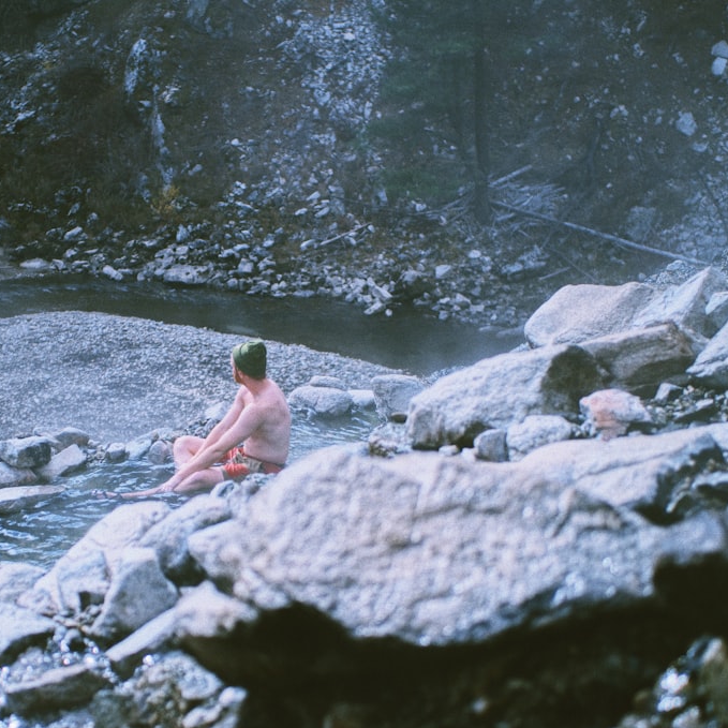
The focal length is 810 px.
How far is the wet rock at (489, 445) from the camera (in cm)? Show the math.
Edge pixels: (473, 445), (508, 445)
Real span ≈ 20.7 cm
Span in pixels = 508 - 473 = 35 px
Distance = focal length × real span / span in pixels = 810 × 20.7 / 35 = 479.1 cm
